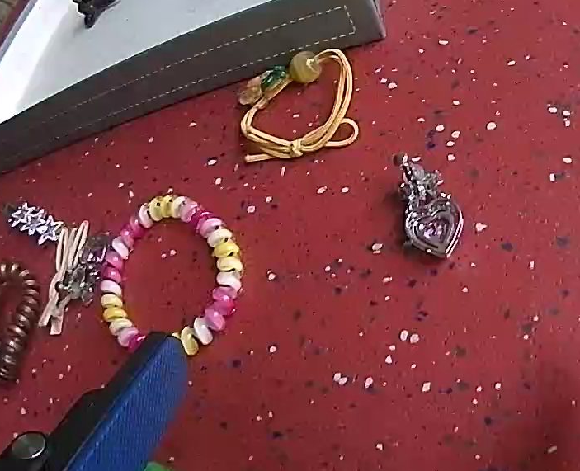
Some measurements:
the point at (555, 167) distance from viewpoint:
14.6 cm
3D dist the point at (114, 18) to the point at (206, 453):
29.6 cm
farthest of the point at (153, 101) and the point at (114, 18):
The point at (114, 18)
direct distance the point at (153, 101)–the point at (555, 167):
18.8 cm
